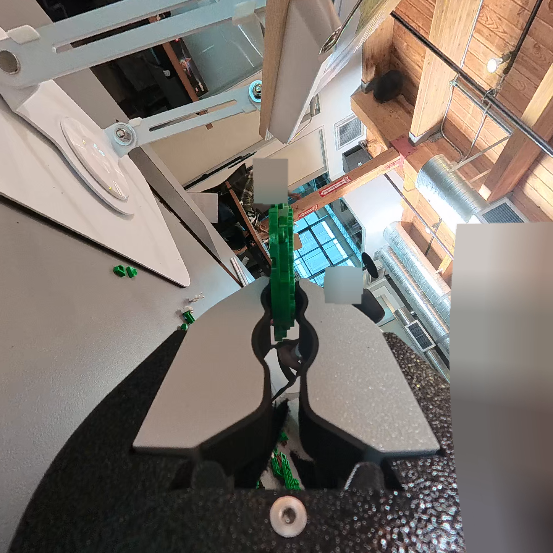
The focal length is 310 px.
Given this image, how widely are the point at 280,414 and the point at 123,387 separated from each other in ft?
1.002

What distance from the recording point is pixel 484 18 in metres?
2.921

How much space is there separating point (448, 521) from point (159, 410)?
0.197 feet

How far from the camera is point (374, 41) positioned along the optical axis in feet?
13.484

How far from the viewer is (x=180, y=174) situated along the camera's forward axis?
4673 mm

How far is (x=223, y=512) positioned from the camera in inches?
1.84

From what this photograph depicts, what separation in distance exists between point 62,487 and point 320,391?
55 mm

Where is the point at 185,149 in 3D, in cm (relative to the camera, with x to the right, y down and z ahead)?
(-122.2, -168.0, 439.3)

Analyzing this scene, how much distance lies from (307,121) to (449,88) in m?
1.905

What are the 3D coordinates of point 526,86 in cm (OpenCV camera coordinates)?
(219.8, -163.5, 279.9)

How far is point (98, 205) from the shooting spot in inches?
8.72

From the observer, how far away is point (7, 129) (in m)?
0.169

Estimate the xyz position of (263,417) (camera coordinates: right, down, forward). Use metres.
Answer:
(-0.003, 0.033, 0.068)

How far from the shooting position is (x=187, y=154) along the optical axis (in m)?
4.471

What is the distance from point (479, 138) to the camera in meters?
3.555

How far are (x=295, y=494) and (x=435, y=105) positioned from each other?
4.542 m

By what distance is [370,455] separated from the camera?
0.059 metres
